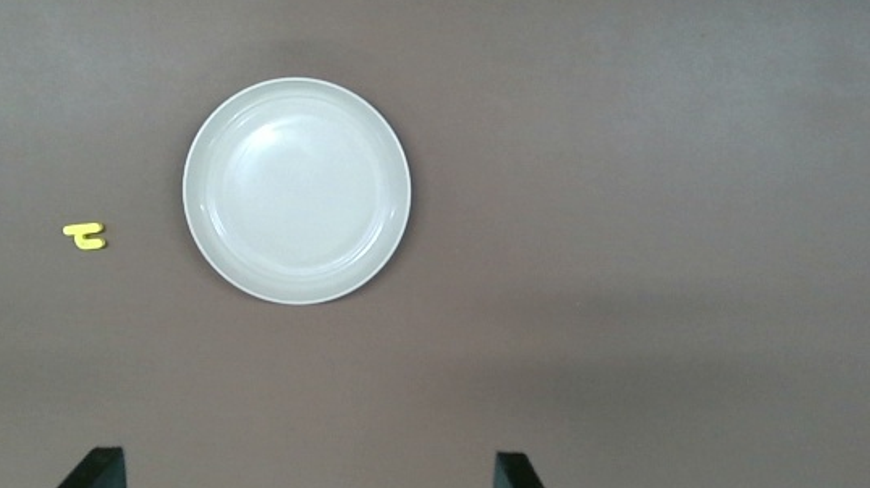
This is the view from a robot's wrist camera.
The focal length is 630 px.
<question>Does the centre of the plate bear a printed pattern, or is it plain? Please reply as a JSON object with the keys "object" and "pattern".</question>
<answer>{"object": "plate", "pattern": "plain"}</answer>
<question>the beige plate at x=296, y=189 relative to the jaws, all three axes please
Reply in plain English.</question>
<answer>Expressed in the hand's own frame, the displacement to the beige plate at x=296, y=189 is 3.9 centimeters left, 5.6 centimeters up and 41.1 centimeters forward.</answer>
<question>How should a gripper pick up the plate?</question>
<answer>It should grasp the plate gently by its rim and keep it level while lifting.</answer>
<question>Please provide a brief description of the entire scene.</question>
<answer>A glossy, pale round plate rests on a plain brownish-grey surface, with a small yellow piece lying to its left. The right side of the surface is empty. Two dark gripper tips are visible along the bottom edge.</answer>
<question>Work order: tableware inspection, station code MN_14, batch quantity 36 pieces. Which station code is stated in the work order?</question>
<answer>Station code MN_14.</answer>
